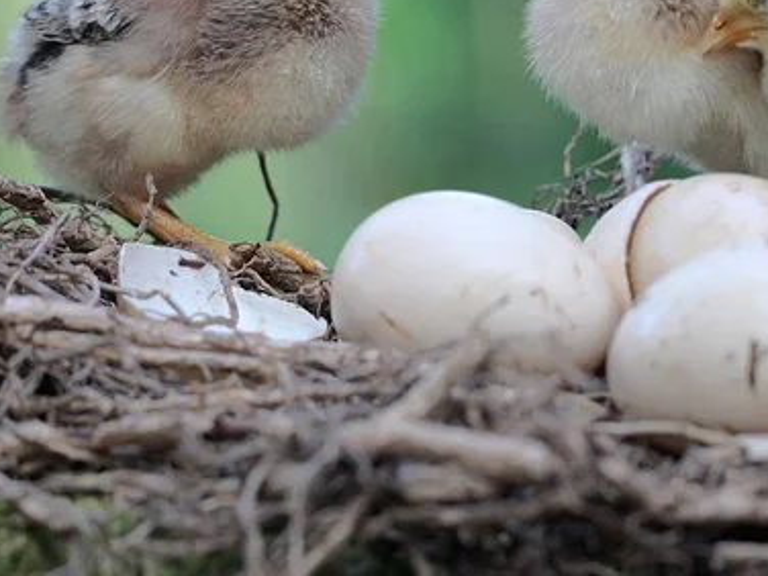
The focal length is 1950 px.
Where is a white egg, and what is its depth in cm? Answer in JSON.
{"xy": [472, 282], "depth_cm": 32.5}
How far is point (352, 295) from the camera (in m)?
0.335
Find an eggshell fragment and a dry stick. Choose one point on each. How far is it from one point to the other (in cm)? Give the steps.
Eggshell fragment: pixel (746, 350), depth ~ 30.3 cm
Dry stick: pixel (454, 448), depth ~ 27.6 cm
Offset in the image plane ~ 4.5 cm
Depth offset = 30.3 - 27.6 = 2.7 cm
Straight-line distance = sqrt(offset in the image plane**2 + depth offset**2) = sqrt(4.5**2 + 2.7**2) = 5.2 cm
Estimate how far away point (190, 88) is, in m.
0.409
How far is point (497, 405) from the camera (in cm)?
29.2
